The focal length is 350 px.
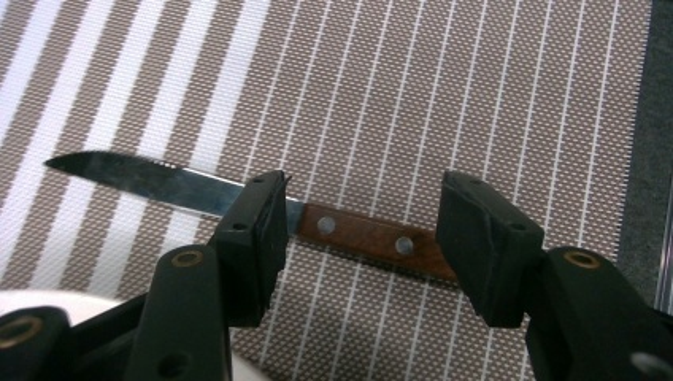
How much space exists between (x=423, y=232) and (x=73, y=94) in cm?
15.0

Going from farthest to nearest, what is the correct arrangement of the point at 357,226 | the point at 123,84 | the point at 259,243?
the point at 123,84
the point at 357,226
the point at 259,243

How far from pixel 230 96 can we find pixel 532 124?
11.9cm

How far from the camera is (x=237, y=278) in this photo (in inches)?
2.90

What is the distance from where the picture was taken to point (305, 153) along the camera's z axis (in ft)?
0.438

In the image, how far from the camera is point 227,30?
5.65 inches

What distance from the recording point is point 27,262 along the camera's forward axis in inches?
5.12

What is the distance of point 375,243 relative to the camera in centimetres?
11.9

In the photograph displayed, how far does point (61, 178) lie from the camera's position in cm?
13.5

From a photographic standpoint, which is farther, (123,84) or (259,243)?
(123,84)

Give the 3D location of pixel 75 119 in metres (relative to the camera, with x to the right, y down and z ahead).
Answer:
(-0.106, -0.029, 0.139)

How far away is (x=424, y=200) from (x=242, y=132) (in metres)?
0.075

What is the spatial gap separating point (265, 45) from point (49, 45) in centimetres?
9.2

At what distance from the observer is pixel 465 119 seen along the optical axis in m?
0.134

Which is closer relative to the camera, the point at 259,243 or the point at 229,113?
the point at 259,243

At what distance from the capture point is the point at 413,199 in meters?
0.129

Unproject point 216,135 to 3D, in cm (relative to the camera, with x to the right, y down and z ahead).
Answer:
(-4.7, -2.2, 13.6)

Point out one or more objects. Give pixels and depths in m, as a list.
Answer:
- knife (189, 188): 0.131 m
- placemat (476, 96): 0.136 m
